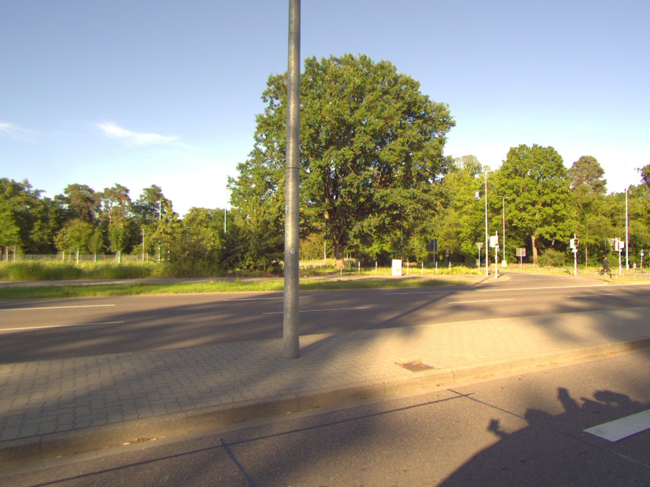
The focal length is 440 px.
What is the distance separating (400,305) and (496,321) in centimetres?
374

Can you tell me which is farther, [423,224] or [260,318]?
[423,224]

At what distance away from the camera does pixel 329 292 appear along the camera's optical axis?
49.9 ft

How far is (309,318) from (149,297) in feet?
21.2

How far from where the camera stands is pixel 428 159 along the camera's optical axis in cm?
3830

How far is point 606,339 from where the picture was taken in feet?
22.5

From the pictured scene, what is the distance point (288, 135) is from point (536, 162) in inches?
3096

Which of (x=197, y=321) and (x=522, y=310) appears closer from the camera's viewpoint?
(x=197, y=321)

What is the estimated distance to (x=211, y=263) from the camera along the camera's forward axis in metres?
26.5

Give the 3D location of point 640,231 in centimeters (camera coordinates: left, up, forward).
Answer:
(-5005, 191, 6836)

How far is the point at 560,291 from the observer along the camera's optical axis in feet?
53.8

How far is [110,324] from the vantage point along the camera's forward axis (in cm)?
815

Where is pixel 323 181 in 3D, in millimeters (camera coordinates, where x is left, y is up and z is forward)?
(123, 5917, 43628)

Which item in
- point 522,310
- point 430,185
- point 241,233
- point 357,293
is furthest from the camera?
point 430,185

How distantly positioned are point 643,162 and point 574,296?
82321mm

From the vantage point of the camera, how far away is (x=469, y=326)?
24.6 ft

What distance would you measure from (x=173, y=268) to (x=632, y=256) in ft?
259

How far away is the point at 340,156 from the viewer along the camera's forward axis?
38709 mm

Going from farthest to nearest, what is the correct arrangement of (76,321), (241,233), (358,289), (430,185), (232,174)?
1. (232,174)
2. (430,185)
3. (241,233)
4. (358,289)
5. (76,321)

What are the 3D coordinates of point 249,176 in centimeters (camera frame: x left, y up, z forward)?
(792, 678, 4635)

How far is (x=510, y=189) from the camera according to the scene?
76.3 meters

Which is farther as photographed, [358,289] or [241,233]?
[241,233]

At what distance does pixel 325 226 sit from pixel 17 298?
31264 millimetres
